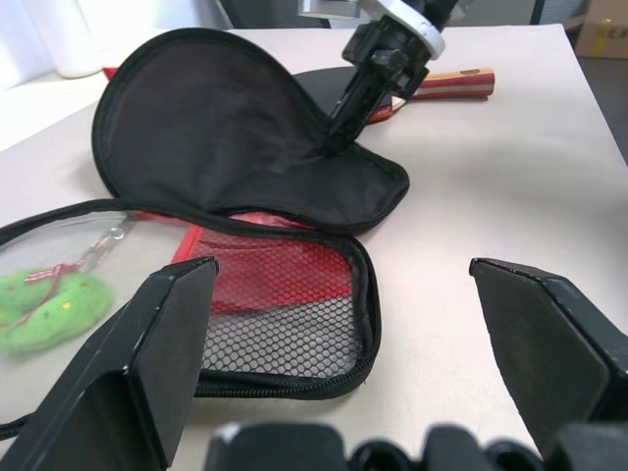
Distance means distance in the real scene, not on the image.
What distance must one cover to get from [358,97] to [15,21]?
0.65 metres

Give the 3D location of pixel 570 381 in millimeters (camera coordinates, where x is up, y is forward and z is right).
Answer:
(-25, 66, 44)

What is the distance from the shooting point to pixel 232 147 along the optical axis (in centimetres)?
31.8

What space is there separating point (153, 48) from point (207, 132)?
7.3 centimetres

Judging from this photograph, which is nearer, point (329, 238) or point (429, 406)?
point (429, 406)

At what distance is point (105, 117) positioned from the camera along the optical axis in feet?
0.93

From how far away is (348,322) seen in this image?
0.20 metres

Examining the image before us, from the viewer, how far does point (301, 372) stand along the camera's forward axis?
0.592 feet

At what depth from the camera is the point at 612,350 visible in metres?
0.06

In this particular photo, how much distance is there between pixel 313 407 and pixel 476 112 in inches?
13.48

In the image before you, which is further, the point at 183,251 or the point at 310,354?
the point at 183,251

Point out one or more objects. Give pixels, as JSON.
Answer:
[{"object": "paddle", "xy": [432, 82]}]

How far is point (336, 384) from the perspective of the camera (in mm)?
170

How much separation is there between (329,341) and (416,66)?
20.1 cm

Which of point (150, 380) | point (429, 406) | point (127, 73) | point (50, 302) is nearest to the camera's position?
point (150, 380)

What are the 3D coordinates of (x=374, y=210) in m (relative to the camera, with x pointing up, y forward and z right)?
(0.020, 0.271, 0.042)

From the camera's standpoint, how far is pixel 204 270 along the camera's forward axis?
95 millimetres

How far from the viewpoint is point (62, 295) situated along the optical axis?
233mm
